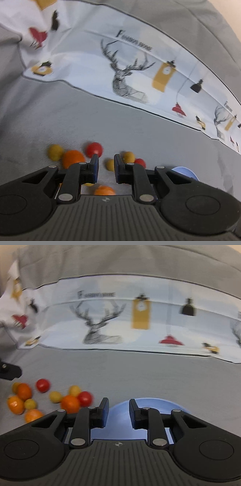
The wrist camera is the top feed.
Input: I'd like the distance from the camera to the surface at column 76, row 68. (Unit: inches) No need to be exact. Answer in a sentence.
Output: The surface at column 76, row 68 sits about 13 inches away.
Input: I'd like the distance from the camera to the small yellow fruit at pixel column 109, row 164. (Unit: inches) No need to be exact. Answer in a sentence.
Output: The small yellow fruit at pixel column 109, row 164 sits about 10 inches away.
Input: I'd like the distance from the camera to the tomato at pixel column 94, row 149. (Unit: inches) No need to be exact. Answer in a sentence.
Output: The tomato at pixel column 94, row 149 sits about 9 inches away.
